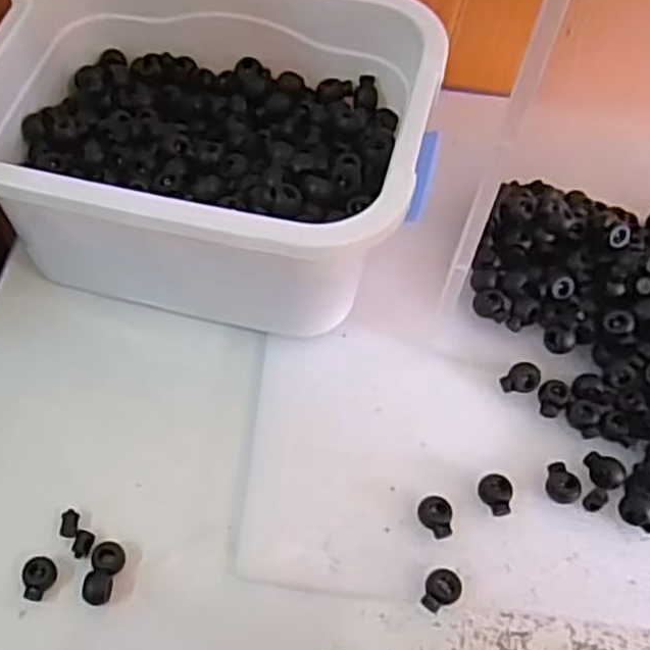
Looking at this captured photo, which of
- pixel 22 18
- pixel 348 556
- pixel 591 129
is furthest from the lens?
pixel 591 129

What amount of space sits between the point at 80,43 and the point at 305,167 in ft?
0.620

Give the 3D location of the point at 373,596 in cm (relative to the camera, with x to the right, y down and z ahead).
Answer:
(2.5, 14.3, 39.3)

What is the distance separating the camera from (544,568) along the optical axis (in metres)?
0.408

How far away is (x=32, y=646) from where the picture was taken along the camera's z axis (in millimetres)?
365

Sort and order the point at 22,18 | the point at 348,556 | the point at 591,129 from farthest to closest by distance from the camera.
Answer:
the point at 591,129
the point at 22,18
the point at 348,556

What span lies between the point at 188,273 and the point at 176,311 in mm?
27

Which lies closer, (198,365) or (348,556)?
(348,556)

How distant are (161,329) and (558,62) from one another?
285 mm

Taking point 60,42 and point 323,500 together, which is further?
point 60,42

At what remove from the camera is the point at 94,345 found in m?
0.458

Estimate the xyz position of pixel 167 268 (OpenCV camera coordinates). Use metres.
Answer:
(-0.098, -0.034, 0.465)

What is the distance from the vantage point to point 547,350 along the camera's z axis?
469mm

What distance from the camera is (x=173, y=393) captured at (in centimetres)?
44.9

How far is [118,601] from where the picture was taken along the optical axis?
0.378m

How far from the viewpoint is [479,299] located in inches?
18.91

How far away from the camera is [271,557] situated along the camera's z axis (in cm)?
39.5

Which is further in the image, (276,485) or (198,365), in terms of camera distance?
(198,365)

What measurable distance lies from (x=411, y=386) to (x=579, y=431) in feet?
0.316

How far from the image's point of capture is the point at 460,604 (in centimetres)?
39.9

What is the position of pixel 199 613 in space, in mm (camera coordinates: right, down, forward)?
(-65, 150, 379)

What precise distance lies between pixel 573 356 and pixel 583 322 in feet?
0.068

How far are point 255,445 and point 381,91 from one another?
0.752 ft
